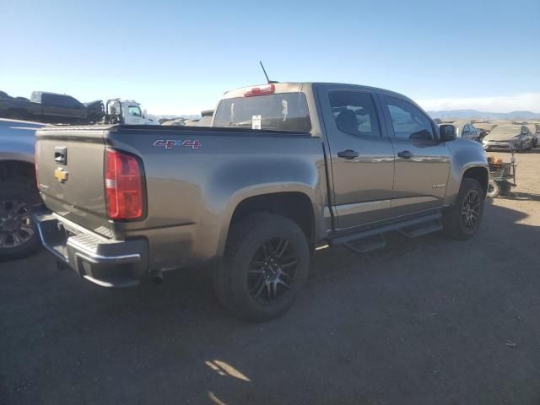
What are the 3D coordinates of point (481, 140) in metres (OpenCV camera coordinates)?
(12.68, -3.72, 22.02)

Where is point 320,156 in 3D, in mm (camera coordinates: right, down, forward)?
(438, -401, 3201)

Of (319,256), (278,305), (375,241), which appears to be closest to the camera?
(278,305)

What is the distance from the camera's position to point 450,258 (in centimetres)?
456

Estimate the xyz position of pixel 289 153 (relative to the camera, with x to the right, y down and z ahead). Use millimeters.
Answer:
(161, -394, 2979)

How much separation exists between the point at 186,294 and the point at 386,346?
184cm

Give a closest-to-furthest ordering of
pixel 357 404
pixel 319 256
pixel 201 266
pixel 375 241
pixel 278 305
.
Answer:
1. pixel 357 404
2. pixel 201 266
3. pixel 278 305
4. pixel 375 241
5. pixel 319 256

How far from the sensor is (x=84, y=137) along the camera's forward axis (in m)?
2.41

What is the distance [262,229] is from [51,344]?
1764 mm

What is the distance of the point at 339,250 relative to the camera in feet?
16.0

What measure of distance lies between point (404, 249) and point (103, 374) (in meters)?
3.85

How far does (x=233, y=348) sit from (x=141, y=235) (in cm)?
109

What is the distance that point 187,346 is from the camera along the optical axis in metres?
2.71

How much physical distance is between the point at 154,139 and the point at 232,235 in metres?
0.95

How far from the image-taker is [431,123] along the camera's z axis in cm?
462

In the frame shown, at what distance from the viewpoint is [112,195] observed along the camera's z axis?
7.29 feet

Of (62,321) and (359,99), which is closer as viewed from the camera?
(62,321)

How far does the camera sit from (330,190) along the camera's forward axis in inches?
130

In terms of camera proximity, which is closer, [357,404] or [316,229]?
[357,404]

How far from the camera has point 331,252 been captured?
15.6 ft

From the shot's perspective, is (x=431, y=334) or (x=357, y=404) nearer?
(x=357, y=404)

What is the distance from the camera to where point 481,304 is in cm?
341

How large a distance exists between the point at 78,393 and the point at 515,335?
126 inches
